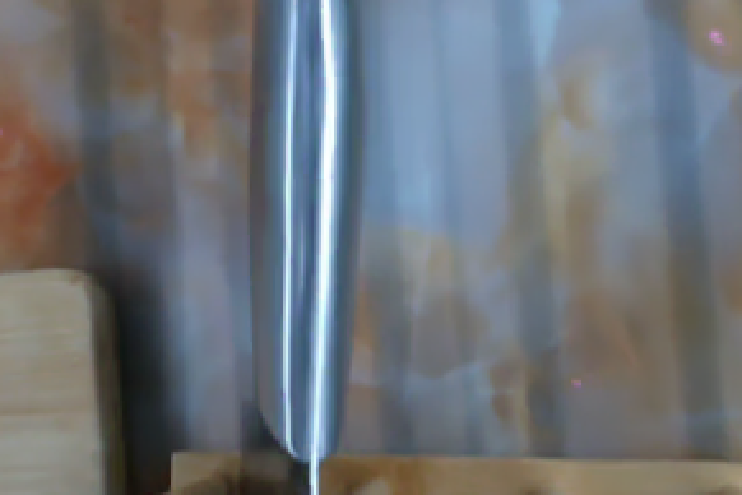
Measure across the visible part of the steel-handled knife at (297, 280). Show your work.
Real size ~ 2.1 cm
Edges: (254, 279), (354, 283)
Apparent size = sqrt((354 - 254)**2 + (283 - 279)**2) = 100 px
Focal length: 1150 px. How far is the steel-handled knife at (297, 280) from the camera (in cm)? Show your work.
Distance = focal length * real size / apparent size = 1150 * 2.1 / 100 = 24.1 cm
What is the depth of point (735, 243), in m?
0.30
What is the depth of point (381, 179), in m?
0.32
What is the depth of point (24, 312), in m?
0.32
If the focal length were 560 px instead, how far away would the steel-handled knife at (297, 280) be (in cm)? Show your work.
Distance = focal length * real size / apparent size = 560 * 2.1 / 100 = 11.8 cm
